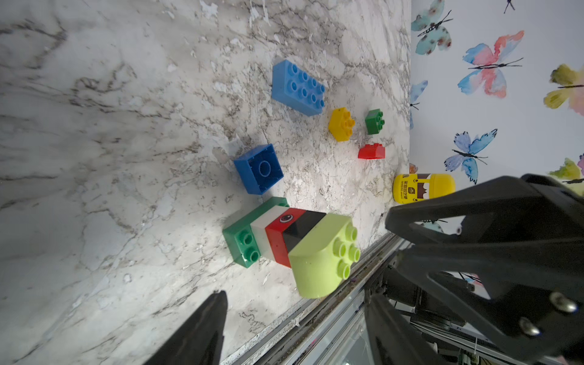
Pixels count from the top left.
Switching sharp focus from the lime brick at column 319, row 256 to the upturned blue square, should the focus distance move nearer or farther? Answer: farther
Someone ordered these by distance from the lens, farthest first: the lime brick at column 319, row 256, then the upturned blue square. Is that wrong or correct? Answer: wrong
